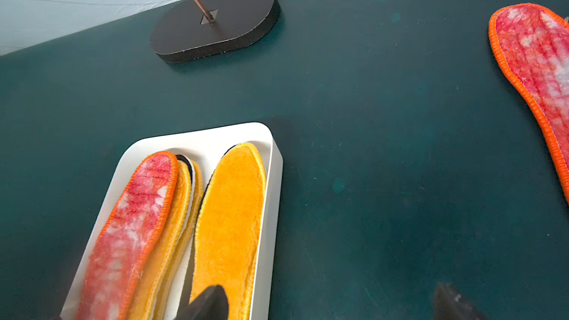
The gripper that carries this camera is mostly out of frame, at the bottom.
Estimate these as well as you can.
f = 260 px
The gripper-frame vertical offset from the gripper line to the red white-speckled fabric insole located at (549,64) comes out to 5.4 centimeters up.
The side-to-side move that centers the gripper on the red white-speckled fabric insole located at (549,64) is 21.8 centimeters right.
